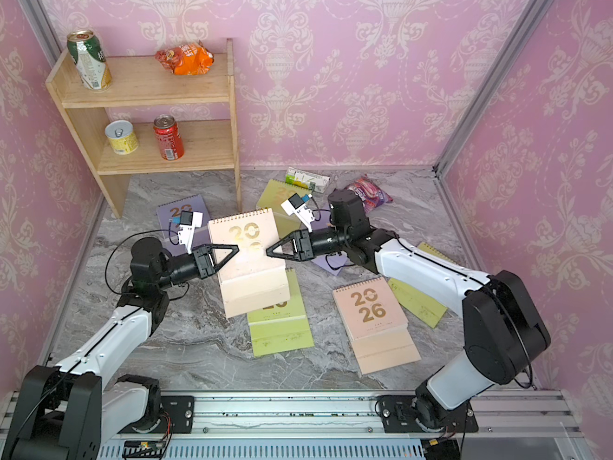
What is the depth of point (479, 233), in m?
1.067
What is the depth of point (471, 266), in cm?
100.6
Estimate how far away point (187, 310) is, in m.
0.909
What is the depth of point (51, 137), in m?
0.929
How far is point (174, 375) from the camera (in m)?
0.810
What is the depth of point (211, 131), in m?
1.040
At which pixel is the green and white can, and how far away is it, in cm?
(87, 52), 71.7 cm
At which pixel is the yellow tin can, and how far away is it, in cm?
(121, 133), 93.8 cm
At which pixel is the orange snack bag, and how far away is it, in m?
(190, 58), 0.773 m
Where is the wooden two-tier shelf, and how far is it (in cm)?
(154, 120), 88.5 cm
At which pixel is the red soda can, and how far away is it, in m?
(169, 137), 0.885 m
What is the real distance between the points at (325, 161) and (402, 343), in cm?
64.6
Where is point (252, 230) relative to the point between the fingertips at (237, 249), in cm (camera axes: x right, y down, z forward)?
3.4, -4.2, 0.8
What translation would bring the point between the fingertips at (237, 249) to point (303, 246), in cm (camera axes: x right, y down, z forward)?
13.9, -1.4, -5.3
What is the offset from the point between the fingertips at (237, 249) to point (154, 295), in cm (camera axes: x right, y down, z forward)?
-15.2, 7.3, -10.8
